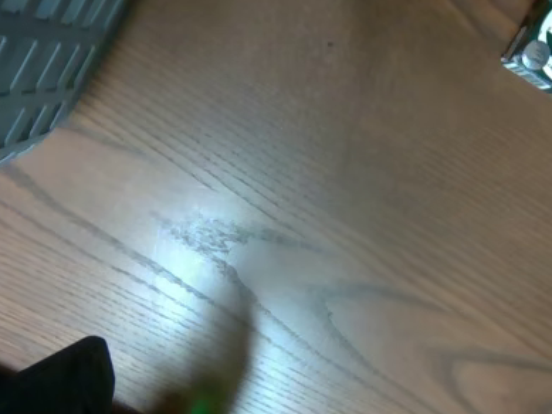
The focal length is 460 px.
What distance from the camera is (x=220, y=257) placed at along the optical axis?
1.132 feet

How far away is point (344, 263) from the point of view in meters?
0.34

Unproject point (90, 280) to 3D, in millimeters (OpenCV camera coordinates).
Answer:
(-136, 54, 358)

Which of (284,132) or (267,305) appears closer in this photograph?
(284,132)

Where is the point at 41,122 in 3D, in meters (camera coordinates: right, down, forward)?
(-0.127, -0.046, 0.268)

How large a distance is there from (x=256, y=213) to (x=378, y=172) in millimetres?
92

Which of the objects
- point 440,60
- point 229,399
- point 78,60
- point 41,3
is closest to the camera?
point 41,3

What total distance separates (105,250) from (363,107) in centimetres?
21.2

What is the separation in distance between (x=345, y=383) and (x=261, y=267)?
0.383ft

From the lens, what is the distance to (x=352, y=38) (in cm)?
30.1

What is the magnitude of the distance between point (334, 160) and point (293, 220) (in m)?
0.05

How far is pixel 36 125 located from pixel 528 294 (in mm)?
347

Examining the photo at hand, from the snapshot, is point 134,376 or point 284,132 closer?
point 284,132

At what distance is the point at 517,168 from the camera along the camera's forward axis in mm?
310

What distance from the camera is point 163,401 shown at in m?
0.38

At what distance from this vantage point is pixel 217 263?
0.35 metres

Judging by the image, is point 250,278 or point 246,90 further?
point 250,278

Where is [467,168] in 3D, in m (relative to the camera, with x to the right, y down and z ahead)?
(0.136, -0.028, 0.314)

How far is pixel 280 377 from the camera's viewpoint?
0.36m

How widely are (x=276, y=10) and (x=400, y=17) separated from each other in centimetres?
8.2

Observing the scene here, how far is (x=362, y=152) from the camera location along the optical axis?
1.043ft

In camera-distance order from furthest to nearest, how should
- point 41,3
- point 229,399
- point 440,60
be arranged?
1. point 229,399
2. point 440,60
3. point 41,3

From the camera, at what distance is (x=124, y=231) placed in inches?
13.65
